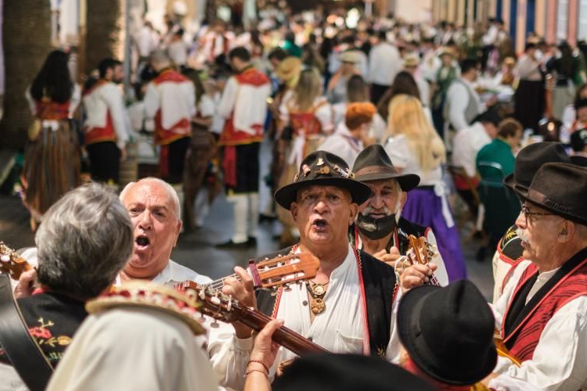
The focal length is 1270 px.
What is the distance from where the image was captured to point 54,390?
101 inches

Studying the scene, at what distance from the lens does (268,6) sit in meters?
66.5

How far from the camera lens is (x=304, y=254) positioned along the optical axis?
4192 mm

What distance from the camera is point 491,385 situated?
362 centimetres

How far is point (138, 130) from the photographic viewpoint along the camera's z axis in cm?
1547

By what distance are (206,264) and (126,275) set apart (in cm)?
730

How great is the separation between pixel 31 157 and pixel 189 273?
27.6 ft

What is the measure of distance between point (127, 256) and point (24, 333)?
0.38 meters

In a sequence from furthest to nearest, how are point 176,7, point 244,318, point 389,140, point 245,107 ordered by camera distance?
point 176,7 → point 245,107 → point 389,140 → point 244,318

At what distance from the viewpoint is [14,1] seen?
16815mm

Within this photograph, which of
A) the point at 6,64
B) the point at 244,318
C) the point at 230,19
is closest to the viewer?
the point at 244,318

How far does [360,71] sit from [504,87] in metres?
2.95

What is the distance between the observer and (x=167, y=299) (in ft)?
8.59

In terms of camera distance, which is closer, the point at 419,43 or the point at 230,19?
the point at 419,43

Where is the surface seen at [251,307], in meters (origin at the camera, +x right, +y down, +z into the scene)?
(-0.13, 0.36, 4.06)

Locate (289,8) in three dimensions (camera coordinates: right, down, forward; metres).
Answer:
(-0.26, -11.18, 76.21)

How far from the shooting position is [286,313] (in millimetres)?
4522

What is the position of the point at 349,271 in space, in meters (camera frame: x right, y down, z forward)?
(0.20, 0.28, 4.62)

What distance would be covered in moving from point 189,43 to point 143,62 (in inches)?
316

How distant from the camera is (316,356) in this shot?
2.25 meters

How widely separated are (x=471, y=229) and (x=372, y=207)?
8.42m

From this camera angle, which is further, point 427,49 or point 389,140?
point 427,49

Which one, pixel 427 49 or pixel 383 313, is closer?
pixel 383 313
